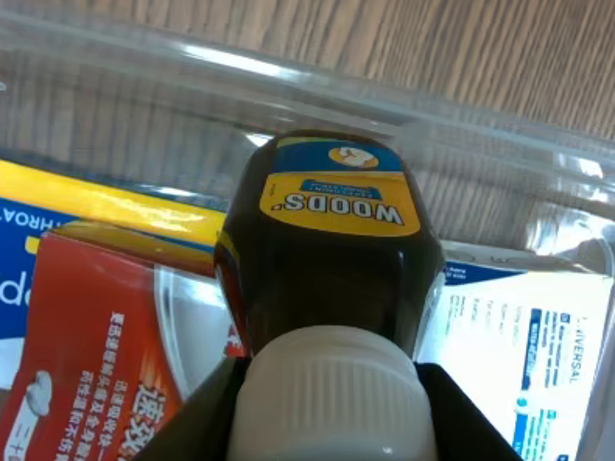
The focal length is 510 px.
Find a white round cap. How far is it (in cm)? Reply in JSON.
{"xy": [333, 419], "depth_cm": 6.8}
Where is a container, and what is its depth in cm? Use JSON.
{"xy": [101, 97], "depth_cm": 19.7}
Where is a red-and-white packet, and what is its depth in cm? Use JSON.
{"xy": [98, 390], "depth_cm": 14.0}
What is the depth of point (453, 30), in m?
0.202
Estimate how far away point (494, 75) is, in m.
0.204
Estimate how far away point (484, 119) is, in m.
0.205
